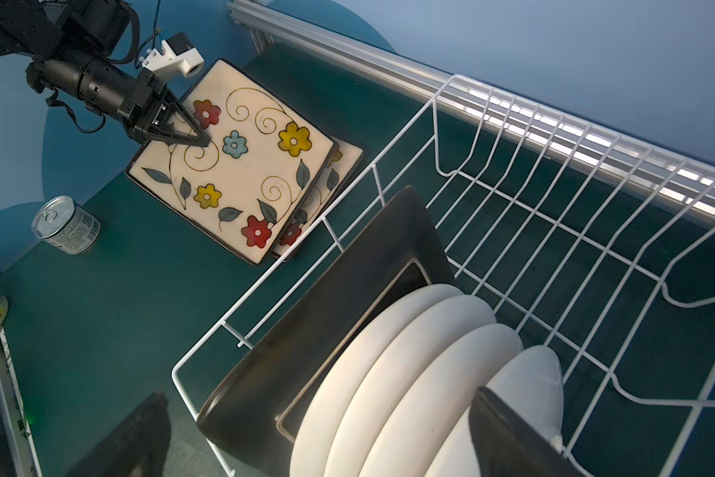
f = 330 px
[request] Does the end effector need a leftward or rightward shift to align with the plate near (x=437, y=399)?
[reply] Right, that's it.
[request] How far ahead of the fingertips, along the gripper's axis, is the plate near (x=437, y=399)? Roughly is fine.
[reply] 6 cm or so.
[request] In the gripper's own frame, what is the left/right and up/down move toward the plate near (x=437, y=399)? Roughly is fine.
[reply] Move 7 cm to the right and 8 cm down.
